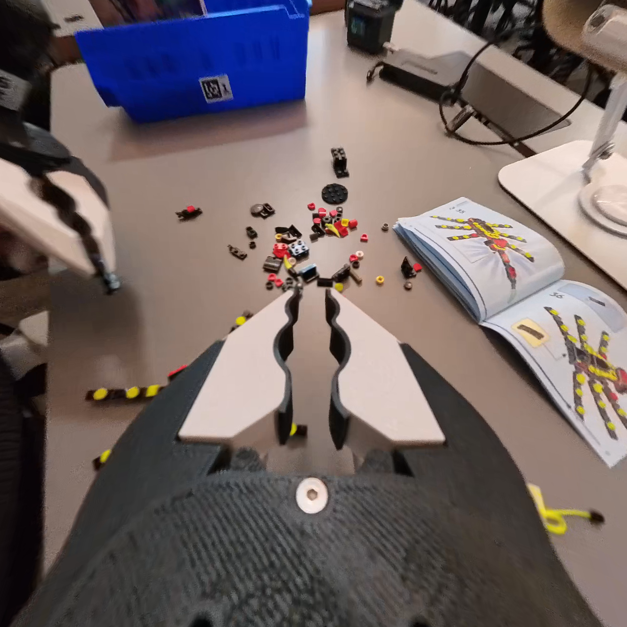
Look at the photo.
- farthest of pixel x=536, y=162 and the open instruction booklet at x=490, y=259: pixel x=536, y=162
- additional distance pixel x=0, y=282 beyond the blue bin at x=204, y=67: 75.0 cm
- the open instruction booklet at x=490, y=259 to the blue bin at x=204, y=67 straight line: 43.1 cm
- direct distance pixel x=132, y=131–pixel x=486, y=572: 55.0 cm
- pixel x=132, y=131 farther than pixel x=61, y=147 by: 17.5 cm
